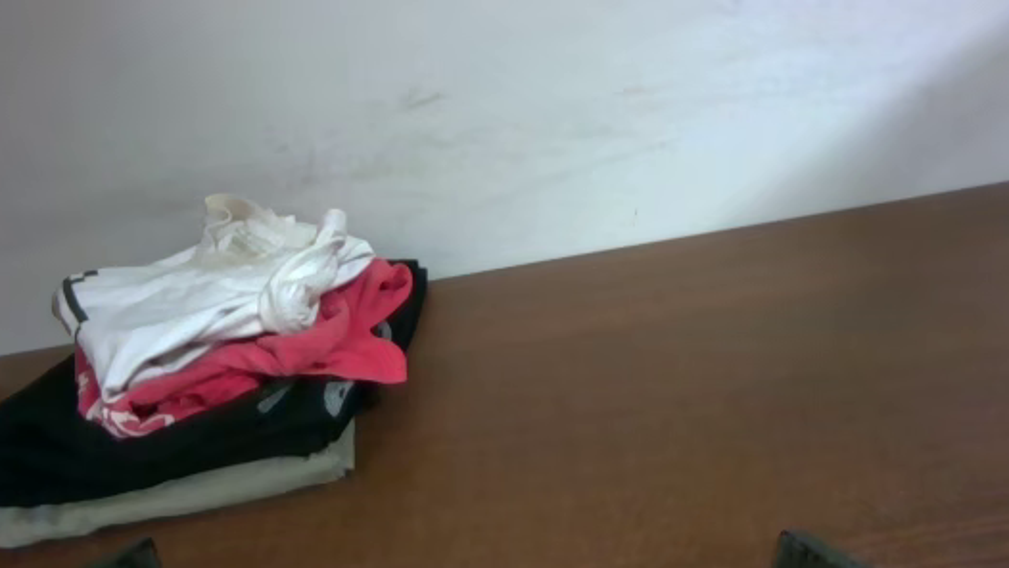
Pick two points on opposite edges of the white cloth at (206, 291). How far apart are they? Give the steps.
Real size: about 18.3 cm
Endpoints: (89, 359), (344, 213)
Size in the image = sqrt((344 - 89)^2 + (359 - 213)^2) = 294 px
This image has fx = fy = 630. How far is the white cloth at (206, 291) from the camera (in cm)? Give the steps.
Depth = focal length * real size / size in the image = 630 * 18.3 / 294 = 39.2 cm
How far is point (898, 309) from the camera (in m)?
0.44
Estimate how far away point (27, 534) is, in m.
0.38
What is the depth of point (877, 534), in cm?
28.6
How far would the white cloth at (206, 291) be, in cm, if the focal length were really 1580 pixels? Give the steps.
Depth = focal length * real size / size in the image = 1580 * 18.3 / 294 = 98.3 cm
